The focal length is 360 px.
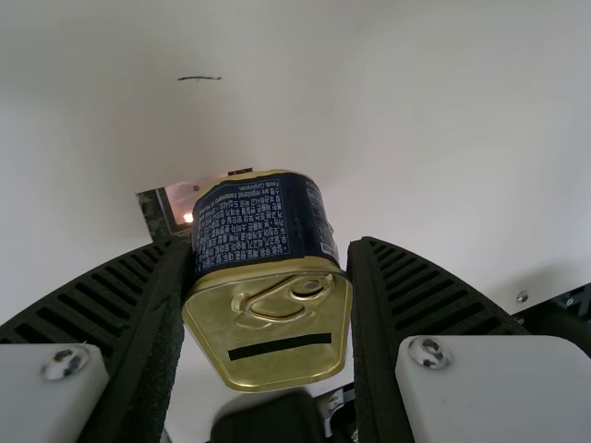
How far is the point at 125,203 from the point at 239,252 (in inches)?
4.89

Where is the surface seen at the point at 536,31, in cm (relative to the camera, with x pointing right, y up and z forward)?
(16.7, 12.7, 24.7)

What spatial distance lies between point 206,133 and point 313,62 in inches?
2.93

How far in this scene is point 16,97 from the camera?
171 millimetres

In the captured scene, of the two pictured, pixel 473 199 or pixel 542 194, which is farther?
pixel 542 194

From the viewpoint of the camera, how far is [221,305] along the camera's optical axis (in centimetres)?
11.5

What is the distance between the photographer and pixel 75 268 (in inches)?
8.32

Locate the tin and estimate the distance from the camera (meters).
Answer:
[286, 360], 0.133 meters

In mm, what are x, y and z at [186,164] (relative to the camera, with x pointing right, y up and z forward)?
(-63, 30, 208)

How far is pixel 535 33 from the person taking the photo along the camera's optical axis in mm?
247

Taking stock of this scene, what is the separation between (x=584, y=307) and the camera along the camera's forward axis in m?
0.412

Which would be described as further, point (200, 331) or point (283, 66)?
point (283, 66)

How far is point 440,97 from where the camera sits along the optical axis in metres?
0.243

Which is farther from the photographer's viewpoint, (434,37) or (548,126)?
(548,126)

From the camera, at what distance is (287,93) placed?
211 mm

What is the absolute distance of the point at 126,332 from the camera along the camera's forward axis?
0.081 m

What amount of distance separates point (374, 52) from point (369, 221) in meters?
0.114

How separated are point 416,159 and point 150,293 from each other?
0.702ft

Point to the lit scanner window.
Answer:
(185, 196)
